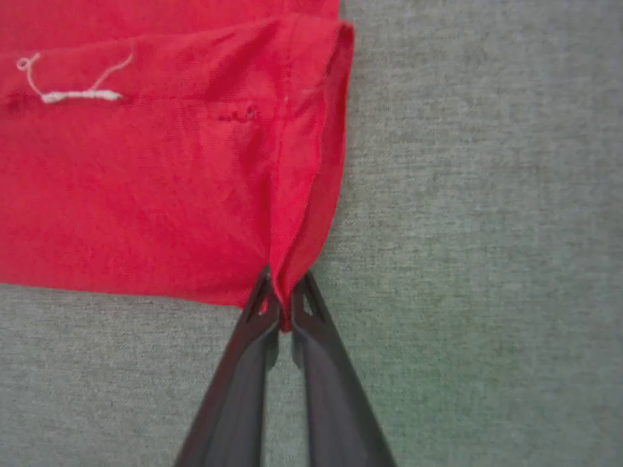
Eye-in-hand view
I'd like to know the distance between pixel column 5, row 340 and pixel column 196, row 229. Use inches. Roughly 3.6 in
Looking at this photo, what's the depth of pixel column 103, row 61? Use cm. Roughly 9.0 cm
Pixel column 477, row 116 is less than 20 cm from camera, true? Yes
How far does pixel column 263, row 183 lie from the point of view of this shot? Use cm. Roughly 9.4 cm
